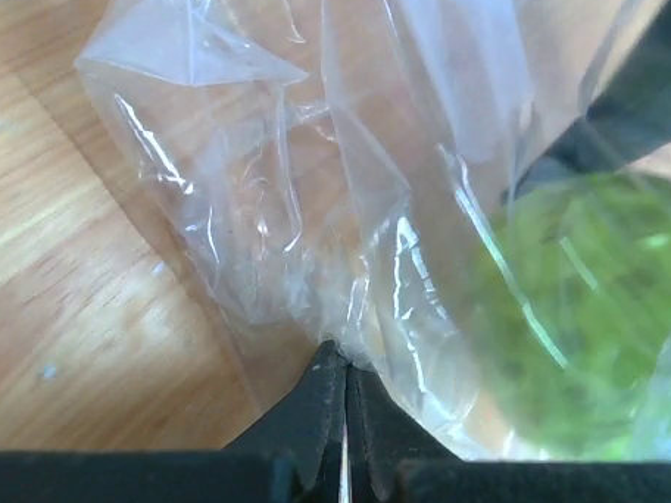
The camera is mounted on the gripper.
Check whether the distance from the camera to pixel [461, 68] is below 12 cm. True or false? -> False.
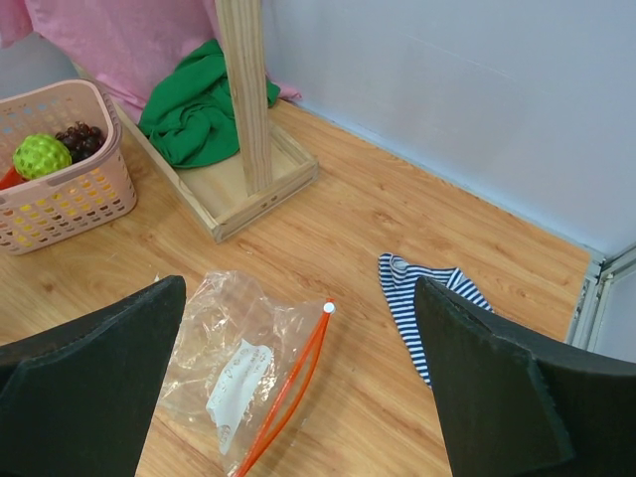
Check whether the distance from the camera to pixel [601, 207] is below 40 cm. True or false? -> False.
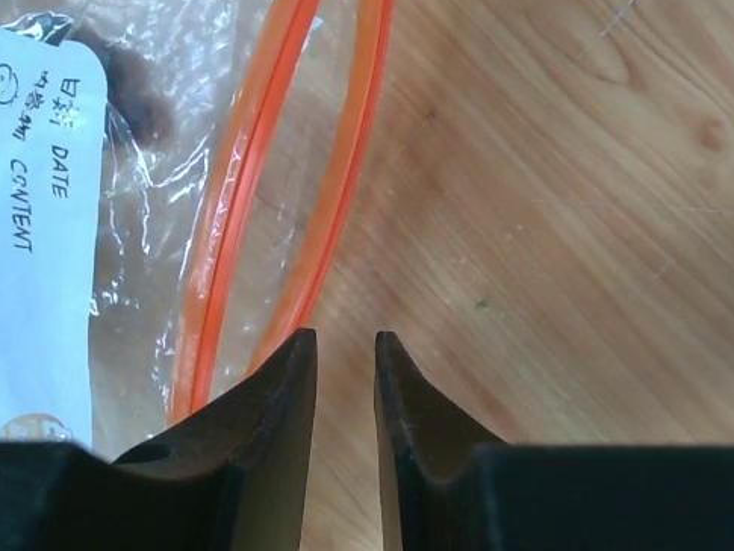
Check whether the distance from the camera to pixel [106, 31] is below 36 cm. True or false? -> True.
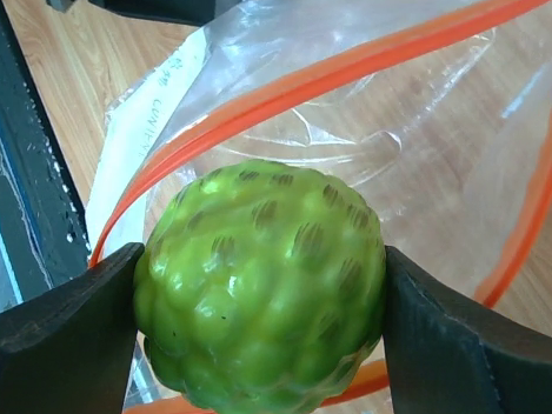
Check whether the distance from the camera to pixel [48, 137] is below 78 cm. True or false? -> True.
